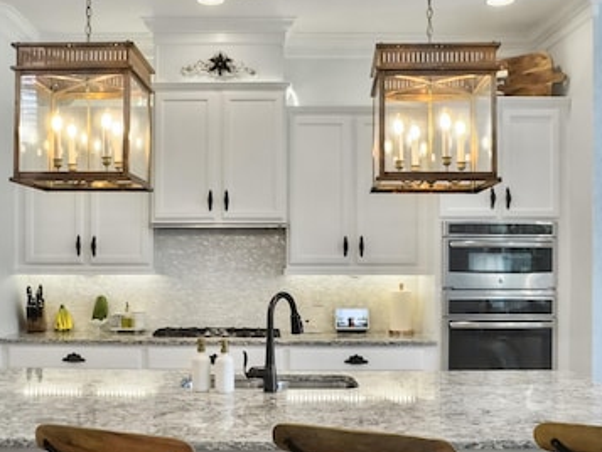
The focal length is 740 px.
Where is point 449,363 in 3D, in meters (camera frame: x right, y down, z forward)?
(0.90, 0.84, 4.55)

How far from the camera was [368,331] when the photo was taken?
5.16 meters

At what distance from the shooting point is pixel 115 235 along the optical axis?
4.90 meters

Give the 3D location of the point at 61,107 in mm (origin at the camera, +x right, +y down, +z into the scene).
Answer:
(-807, -400, 2471)

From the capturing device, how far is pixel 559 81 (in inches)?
189

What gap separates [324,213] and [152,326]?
4.86 feet

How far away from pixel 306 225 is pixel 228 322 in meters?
0.94

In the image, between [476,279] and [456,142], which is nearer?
[456,142]

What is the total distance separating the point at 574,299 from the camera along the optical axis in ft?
14.9

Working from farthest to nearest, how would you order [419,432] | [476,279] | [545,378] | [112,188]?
1. [476,279]
2. [545,378]
3. [112,188]
4. [419,432]

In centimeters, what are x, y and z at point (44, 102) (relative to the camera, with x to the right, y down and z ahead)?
(-87, -42, 248)

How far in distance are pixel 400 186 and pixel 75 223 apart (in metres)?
2.92

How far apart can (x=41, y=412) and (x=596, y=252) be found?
3.28 metres

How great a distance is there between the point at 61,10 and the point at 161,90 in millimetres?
789

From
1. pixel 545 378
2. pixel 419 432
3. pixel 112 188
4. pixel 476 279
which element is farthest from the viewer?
pixel 476 279

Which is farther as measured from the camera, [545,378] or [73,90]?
[545,378]

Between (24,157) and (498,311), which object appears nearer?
(24,157)

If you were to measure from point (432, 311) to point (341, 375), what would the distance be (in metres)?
1.64

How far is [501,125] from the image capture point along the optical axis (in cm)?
470

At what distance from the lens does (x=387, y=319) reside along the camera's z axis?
524 centimetres

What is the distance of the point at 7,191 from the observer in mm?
4764

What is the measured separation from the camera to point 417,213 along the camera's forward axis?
497 cm

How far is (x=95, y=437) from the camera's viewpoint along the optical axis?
1864 millimetres
